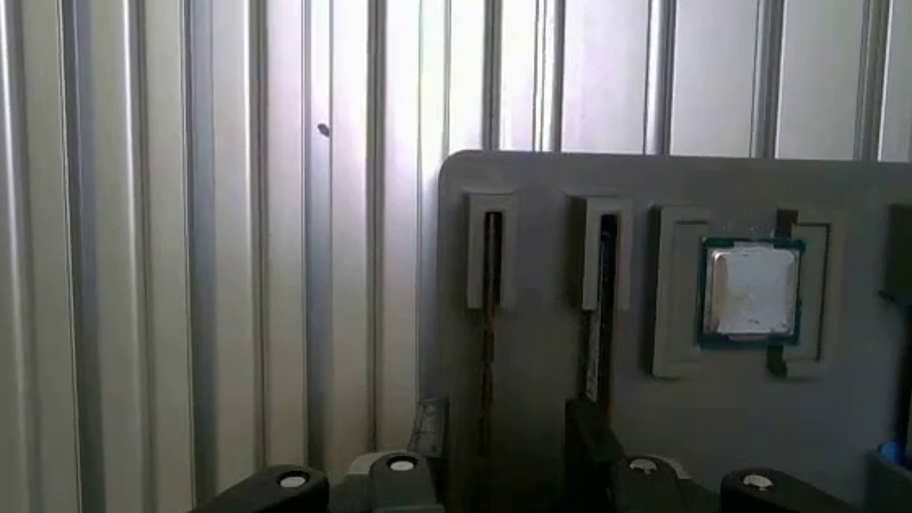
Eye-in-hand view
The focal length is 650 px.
Roughly where is the square processor relative to the camera, in inches? Use x right, y down, z forward for the axes and give x, y, z.
[3.8, 0.6, 8.5]
